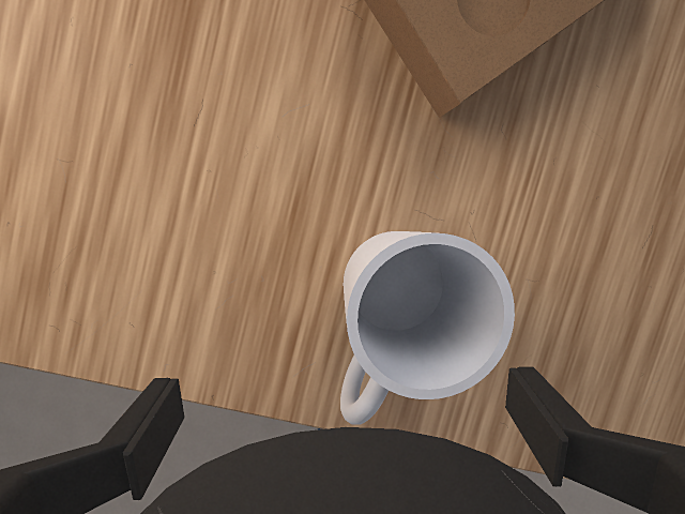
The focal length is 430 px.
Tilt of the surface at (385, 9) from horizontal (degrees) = 90°
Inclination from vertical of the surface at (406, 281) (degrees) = 90°
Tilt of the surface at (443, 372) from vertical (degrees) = 3°
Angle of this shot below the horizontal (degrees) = 81°
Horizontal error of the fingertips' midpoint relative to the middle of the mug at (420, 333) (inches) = 1.6 in
